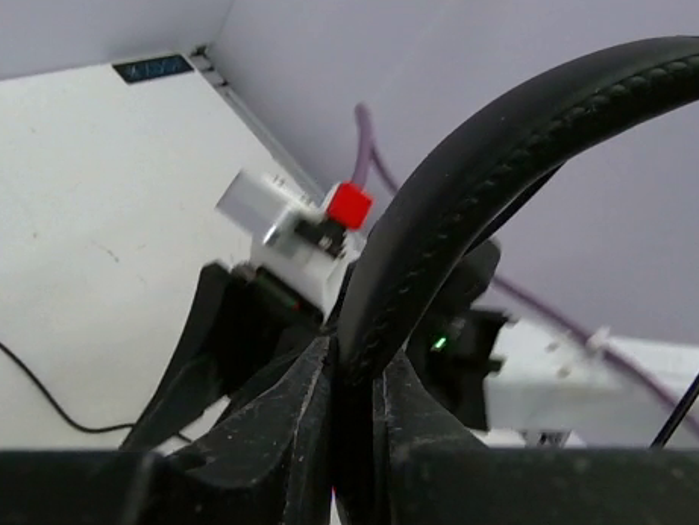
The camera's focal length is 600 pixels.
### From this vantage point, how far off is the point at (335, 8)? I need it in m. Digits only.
0.747

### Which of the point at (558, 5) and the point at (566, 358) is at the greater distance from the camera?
point at (558, 5)

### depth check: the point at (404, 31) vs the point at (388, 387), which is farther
point at (404, 31)

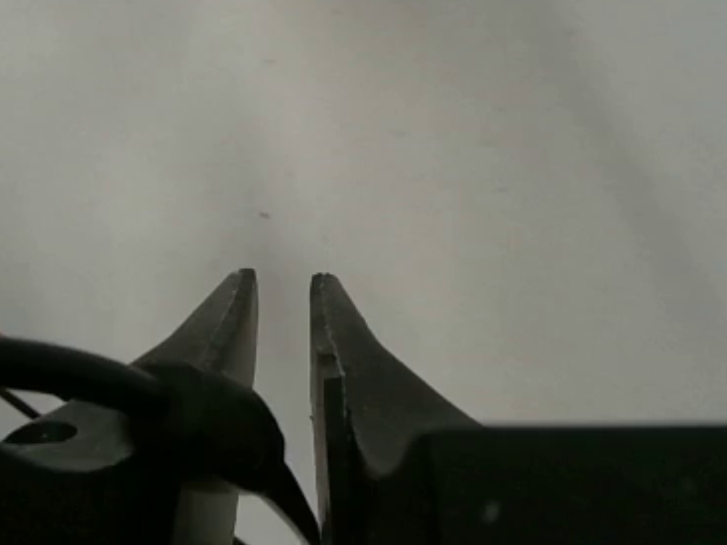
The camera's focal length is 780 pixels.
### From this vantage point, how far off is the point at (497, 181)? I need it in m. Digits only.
0.352

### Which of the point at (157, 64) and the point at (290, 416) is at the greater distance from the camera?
point at (157, 64)

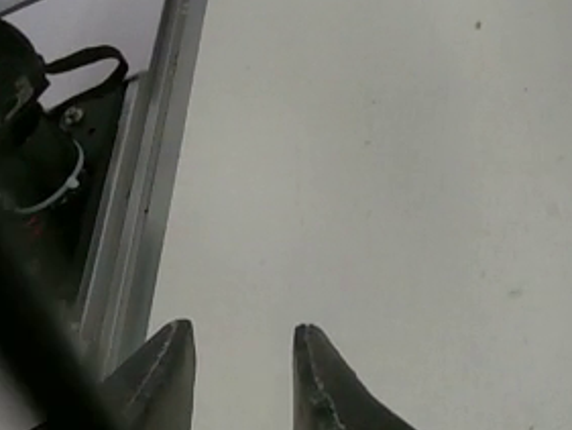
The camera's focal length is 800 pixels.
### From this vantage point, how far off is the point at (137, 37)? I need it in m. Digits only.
0.667

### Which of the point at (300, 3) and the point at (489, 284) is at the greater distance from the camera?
point at (300, 3)

